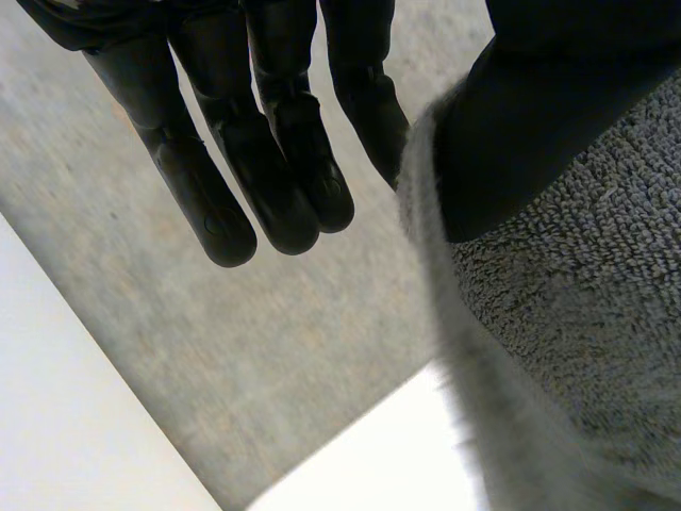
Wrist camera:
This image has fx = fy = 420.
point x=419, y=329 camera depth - 67.8 cm.
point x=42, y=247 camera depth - 59.9 cm.
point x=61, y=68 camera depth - 60.9 cm.
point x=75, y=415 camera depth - 48.4 cm.
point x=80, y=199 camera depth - 60.8 cm.
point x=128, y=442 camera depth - 52.4 cm.
